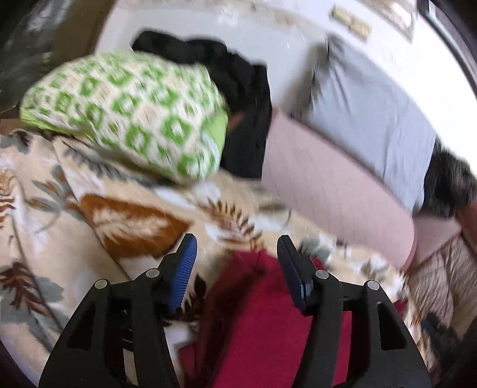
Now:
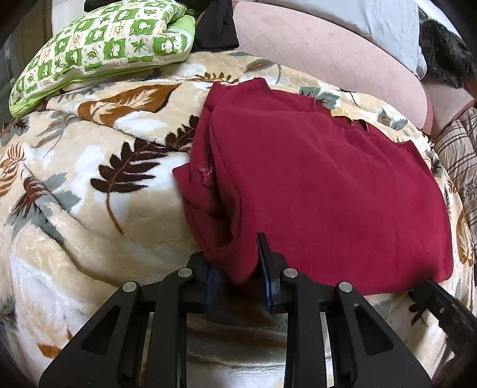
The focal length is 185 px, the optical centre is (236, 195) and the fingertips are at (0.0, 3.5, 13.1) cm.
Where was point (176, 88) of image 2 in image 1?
[187, 228]
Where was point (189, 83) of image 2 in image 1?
[201, 223]
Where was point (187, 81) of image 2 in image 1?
[199, 211]
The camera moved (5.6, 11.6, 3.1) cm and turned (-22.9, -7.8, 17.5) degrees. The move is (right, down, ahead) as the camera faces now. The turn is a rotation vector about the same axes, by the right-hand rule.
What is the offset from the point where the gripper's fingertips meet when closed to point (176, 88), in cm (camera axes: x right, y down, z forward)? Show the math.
Match in image 1: (187, 228)
Lens distortion: too large to triangulate
Depth by eye ≈ 22.9 cm
Right of the camera ≈ -8.9 cm
Down from the camera ≈ -15.9 cm
Offset = (right, down, depth) - fingertips = (-8.9, -15.9, 22.9) - (0.0, 3.5, 13.1) = (-8.9, -19.4, 9.8) cm
If I closed now, would that point be between the fingertips? no
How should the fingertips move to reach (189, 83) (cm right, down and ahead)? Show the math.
Match in image 1: (201, 223)
Lens distortion: too large to triangulate
Depth by eye ≈ 24.1 cm
Right of the camera ≈ -7.3 cm
Down from the camera ≈ -17.4 cm
Offset = (right, down, depth) - fingertips = (-7.3, -17.4, 24.1) - (0.0, 3.5, 13.1) = (-7.3, -20.9, 11.0) cm
If I closed now, would that point be between the fingertips? no
